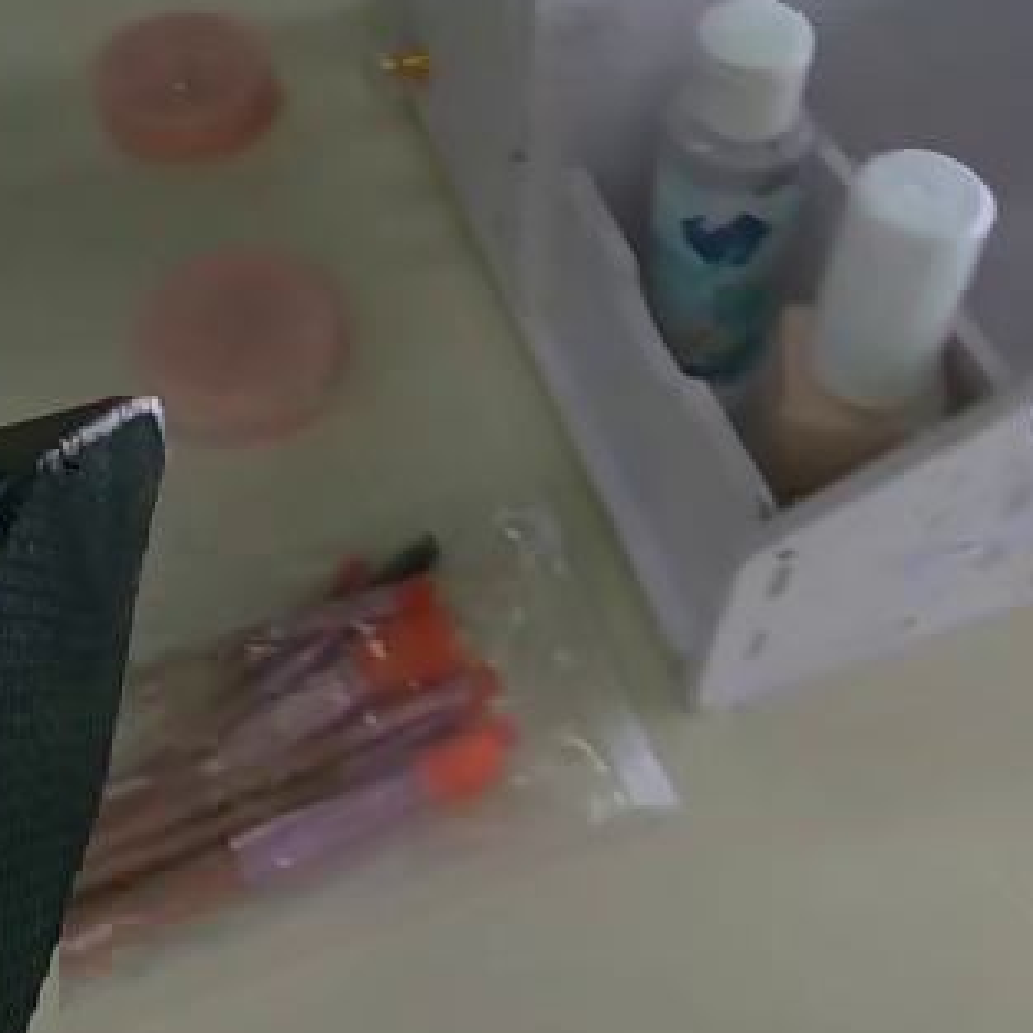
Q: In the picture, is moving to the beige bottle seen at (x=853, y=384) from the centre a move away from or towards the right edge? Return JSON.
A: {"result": "towards"}
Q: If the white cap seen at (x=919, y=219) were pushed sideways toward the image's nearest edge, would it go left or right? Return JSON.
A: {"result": "right"}
